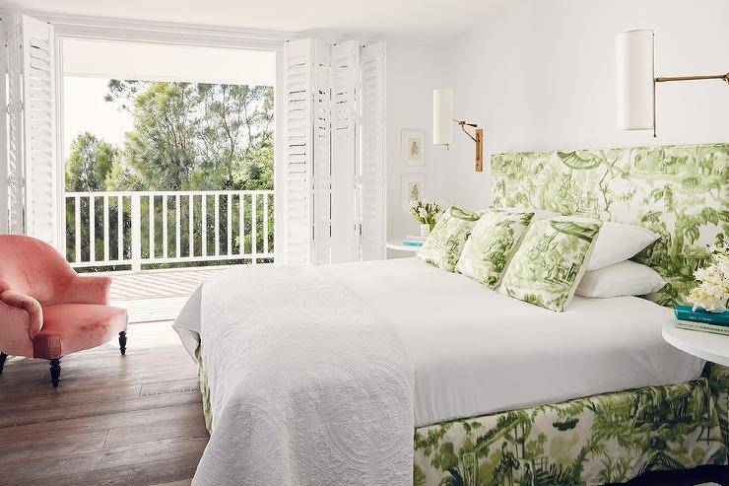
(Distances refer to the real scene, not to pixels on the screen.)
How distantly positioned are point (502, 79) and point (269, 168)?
513 centimetres

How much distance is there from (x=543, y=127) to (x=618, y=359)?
7.23ft

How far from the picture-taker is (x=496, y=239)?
3.19m

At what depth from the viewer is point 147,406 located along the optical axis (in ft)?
10.6

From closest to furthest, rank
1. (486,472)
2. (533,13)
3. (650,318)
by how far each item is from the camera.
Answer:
(486,472), (650,318), (533,13)

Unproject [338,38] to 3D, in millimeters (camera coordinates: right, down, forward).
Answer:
(-228, -1783, 5336)

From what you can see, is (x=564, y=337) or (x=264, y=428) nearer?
(x=264, y=428)

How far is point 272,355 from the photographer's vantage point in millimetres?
1976

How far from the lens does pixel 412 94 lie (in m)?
5.59

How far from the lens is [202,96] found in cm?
885

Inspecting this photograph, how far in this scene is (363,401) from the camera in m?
1.92

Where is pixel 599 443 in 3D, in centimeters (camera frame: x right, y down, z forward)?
(88, 74, 227)

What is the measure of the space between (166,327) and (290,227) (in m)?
1.30

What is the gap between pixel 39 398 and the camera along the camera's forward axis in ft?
10.9

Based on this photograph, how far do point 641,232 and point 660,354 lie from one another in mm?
760

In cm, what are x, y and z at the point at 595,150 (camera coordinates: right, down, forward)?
(131, -53, 346)

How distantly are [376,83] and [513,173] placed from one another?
155 centimetres

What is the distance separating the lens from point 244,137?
9133 mm

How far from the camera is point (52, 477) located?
2.46 meters

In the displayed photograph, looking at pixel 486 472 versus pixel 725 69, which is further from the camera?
pixel 725 69

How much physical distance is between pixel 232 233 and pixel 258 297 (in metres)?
5.61

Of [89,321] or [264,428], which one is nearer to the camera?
[264,428]

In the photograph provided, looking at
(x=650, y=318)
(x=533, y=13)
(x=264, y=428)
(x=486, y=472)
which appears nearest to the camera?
(x=264, y=428)
